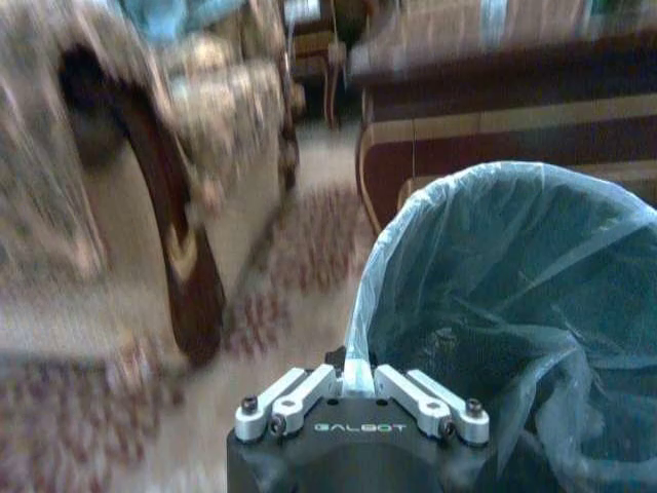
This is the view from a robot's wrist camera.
In this picture, how far from the camera is the surface at <616, 292>? Round it. Don't use digits. Answer: Twenty-five centimetres.
In this picture, how far from the camera is the surface at <334, 202>? Round it. Don't use digits. Answer: One hundred forty-six centimetres.
In this picture, how far from the camera is the surface at <372, 72>? Round it. Don't use digits. Answer: Sixty-three centimetres.
In this picture, how far from the camera is the surface at <404, 125>? Round it. Don't use digits. Answer: Sixty-eight centimetres.
In this picture, how far from the camera is the surface at <319, 206>? Round it. Don't use digits. Answer: One hundred forty-five centimetres.
In this picture, how far from the camera is the surface at <271, 339>? Round it. Don't use digits. Answer: Ninety-eight centimetres.
How far from the camera would you say the surface at <309, 223> is? Round it. Don't use digits. Answer: One hundred forty centimetres.
